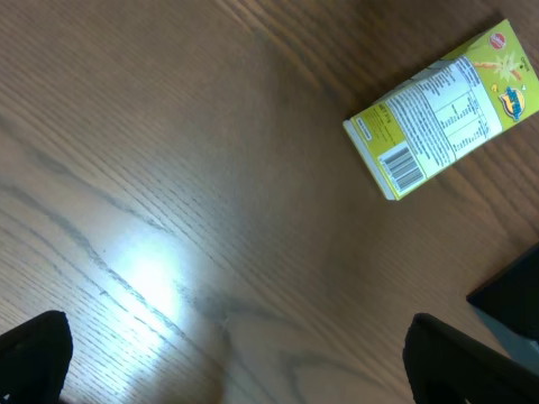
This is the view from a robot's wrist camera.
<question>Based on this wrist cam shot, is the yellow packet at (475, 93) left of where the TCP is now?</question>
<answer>No</answer>
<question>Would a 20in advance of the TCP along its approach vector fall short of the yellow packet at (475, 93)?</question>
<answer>No</answer>
